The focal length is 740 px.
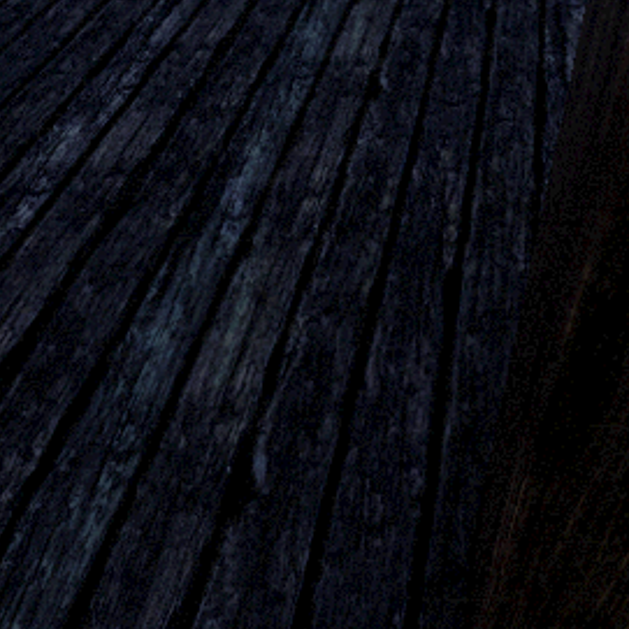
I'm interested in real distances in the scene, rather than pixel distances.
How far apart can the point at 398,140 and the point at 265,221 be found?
2.33 ft

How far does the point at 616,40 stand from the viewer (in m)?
0.57

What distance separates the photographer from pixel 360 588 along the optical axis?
5.79 feet

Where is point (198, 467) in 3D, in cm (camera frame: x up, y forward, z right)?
(-40, 202, -29)

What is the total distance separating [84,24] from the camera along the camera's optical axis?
3.78 m

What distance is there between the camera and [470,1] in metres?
3.84

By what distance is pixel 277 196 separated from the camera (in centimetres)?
278

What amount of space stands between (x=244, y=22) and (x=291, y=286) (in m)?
1.92

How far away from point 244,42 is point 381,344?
201cm

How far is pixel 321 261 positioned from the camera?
2.53 m

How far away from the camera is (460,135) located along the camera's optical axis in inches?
118

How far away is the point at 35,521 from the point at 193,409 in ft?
1.54

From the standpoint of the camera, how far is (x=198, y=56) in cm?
352

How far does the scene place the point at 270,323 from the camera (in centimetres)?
235

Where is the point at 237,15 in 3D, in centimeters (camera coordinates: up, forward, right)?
(154, 380, -37)

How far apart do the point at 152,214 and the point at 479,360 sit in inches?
51.3

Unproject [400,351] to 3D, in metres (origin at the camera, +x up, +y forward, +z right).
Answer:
(-0.11, 2.24, 0.27)
